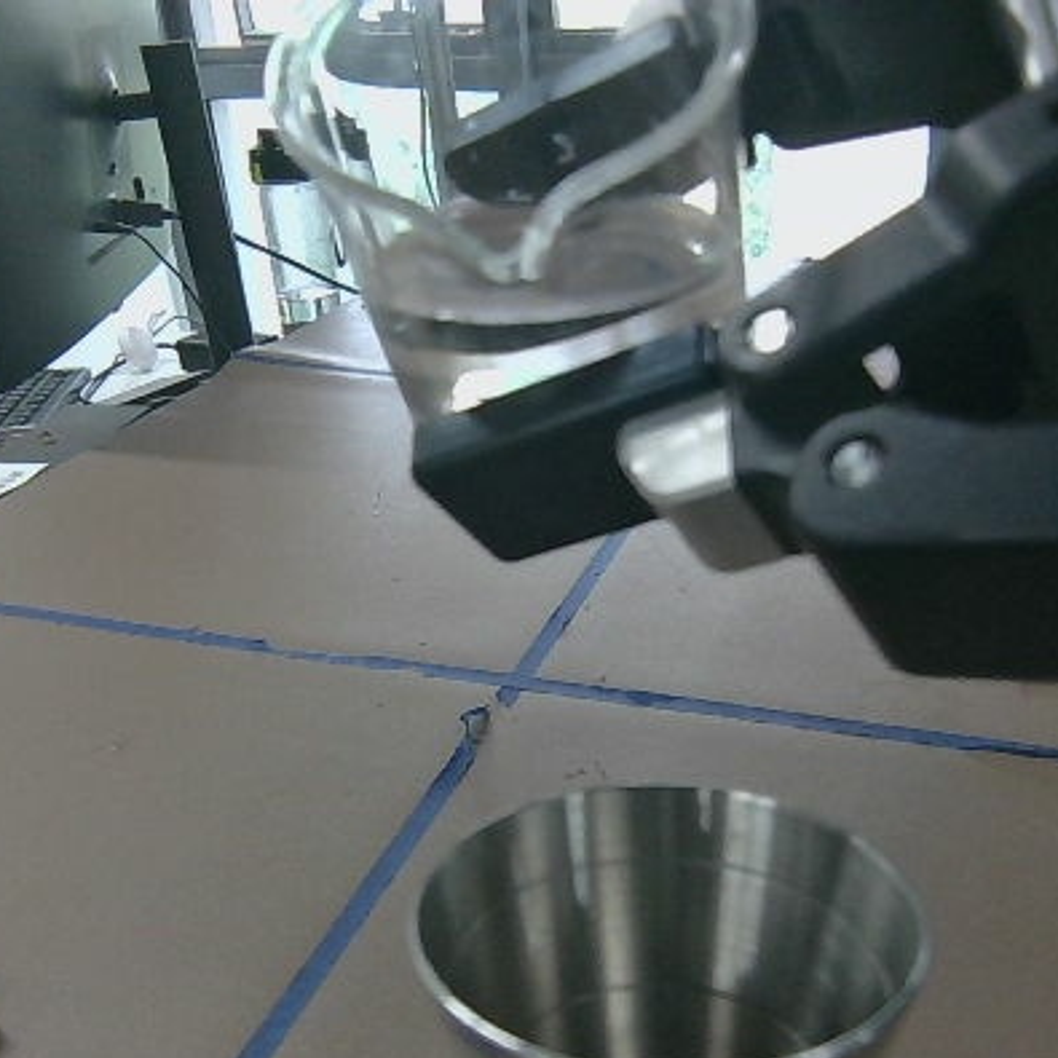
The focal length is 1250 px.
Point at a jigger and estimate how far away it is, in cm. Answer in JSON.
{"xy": [673, 970], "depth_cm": 20.4}
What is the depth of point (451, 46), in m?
0.13
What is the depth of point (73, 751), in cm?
53.5
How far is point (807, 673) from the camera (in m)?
0.56
